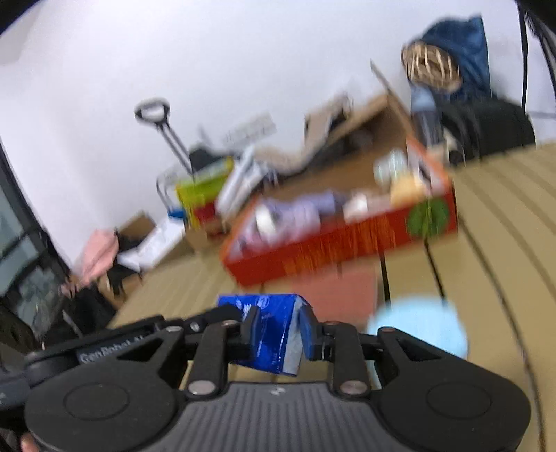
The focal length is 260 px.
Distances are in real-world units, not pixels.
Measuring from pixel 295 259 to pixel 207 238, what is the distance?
328 mm

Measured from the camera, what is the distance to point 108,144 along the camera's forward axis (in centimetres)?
118.9

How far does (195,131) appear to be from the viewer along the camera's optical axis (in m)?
1.067

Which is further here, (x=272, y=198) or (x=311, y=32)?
(x=311, y=32)

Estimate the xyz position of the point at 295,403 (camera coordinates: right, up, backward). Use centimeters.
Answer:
(0.4, -3.4, -5.1)

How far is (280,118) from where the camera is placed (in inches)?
37.52

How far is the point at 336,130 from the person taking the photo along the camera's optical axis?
0.582 m

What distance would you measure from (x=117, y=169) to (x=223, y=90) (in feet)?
2.776

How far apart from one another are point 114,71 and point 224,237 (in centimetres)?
122.3

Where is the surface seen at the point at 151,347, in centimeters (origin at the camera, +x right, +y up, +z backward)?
(-4.4, -3.3, -7.8)

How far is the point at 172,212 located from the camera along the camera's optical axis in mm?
1233

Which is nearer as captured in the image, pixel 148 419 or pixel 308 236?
pixel 148 419

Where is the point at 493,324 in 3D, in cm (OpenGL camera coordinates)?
(18.4, -6.2, -15.8)

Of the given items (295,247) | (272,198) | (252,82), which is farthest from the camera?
(252,82)

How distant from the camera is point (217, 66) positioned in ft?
2.816

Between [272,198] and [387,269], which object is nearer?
[387,269]

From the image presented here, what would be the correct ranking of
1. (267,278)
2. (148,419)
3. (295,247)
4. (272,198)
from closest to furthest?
(148,419), (295,247), (267,278), (272,198)

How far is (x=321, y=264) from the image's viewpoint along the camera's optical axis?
33.3 cm

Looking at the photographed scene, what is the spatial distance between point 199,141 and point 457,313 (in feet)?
3.916

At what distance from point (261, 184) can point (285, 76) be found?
61.4 centimetres

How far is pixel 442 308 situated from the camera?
17.3 centimetres

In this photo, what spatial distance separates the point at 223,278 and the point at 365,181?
0.331 m

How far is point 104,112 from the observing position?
106.3 cm
